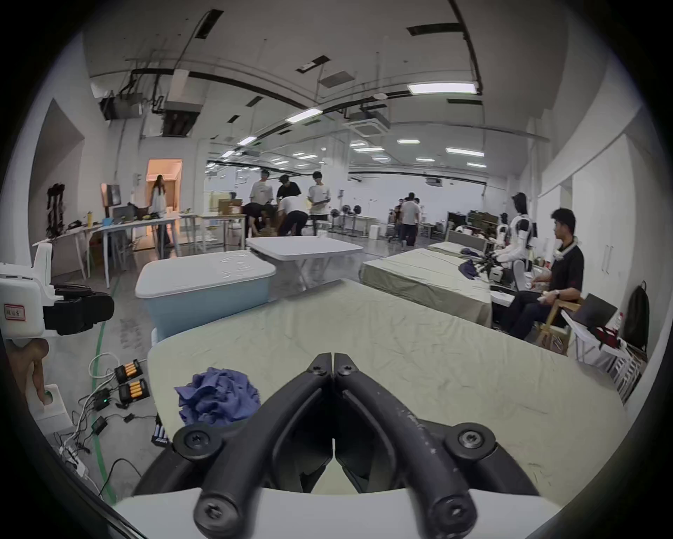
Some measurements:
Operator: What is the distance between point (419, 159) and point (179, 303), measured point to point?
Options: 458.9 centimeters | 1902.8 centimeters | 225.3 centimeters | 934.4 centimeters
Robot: 934.4 centimeters
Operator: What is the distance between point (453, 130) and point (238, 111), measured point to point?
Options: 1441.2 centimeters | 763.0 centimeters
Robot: 763.0 centimeters
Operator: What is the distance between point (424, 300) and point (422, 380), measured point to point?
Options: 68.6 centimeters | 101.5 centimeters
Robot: 101.5 centimeters
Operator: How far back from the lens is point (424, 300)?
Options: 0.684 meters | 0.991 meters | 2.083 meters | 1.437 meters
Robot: 1.437 meters
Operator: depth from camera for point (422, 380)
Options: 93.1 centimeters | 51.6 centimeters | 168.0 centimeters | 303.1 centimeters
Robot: 51.6 centimeters
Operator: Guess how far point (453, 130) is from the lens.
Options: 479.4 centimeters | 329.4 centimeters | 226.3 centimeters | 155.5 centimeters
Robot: 479.4 centimeters
